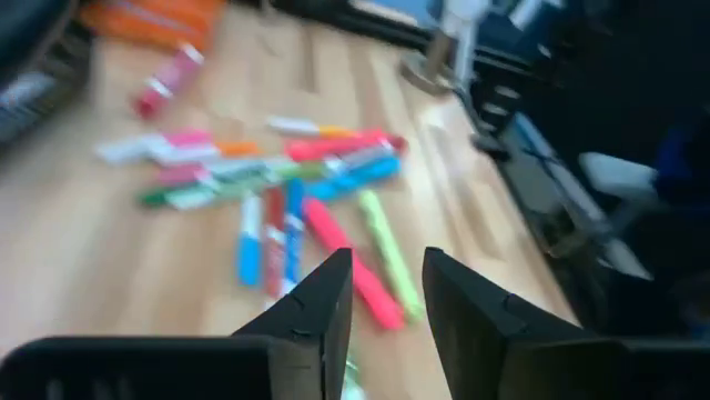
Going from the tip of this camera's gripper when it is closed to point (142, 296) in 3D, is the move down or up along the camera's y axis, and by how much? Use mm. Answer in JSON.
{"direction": "down", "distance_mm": 39}

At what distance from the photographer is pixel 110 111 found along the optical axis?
317 millimetres

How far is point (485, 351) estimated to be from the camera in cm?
6.7

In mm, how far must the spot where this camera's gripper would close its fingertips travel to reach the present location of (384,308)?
160

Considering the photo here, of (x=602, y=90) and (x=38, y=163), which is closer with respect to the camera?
(x=38, y=163)

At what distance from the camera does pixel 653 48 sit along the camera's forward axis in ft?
2.079

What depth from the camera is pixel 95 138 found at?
0.293 m

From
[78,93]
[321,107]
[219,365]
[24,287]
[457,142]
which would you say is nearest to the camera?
[219,365]

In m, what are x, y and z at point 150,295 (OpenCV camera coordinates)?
(-0.132, 0.058, 0.227)

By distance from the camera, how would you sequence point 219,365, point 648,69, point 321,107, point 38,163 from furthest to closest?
point 648,69, point 321,107, point 38,163, point 219,365

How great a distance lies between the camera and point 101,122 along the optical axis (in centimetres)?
30.6

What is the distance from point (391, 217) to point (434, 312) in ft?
0.821

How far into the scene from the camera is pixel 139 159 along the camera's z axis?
0.963 feet

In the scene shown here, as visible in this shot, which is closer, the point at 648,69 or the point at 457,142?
the point at 457,142

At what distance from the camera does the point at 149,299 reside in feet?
0.739

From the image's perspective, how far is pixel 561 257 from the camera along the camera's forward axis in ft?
1.181

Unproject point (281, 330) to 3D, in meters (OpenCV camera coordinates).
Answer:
(-0.013, 0.021, 0.060)

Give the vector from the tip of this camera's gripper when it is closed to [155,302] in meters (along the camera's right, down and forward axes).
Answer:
(-0.137, 0.044, 0.115)

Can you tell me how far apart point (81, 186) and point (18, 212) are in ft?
0.127

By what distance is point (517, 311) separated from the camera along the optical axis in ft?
0.220

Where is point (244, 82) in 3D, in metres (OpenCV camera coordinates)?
(-0.130, -0.138, 0.412)

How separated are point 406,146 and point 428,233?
4.65 inches

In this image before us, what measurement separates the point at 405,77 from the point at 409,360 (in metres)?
0.433

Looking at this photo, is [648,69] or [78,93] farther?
[648,69]

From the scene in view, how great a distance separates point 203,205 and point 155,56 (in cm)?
22.1

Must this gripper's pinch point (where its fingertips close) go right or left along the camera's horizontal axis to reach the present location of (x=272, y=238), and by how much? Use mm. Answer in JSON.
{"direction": "left", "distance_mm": 76}
